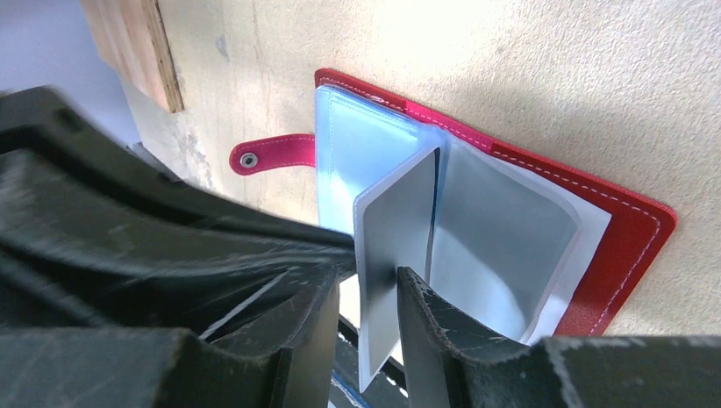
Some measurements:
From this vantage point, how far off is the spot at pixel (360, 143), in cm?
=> roughly 18.1 cm
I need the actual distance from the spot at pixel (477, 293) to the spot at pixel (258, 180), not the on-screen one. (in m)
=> roughly 0.205 m
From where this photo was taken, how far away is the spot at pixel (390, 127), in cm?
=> roughly 16.3 cm
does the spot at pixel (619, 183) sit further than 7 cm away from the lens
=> yes
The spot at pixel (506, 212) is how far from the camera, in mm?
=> roughly 137 mm
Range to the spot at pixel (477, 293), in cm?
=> roughly 16.3 cm
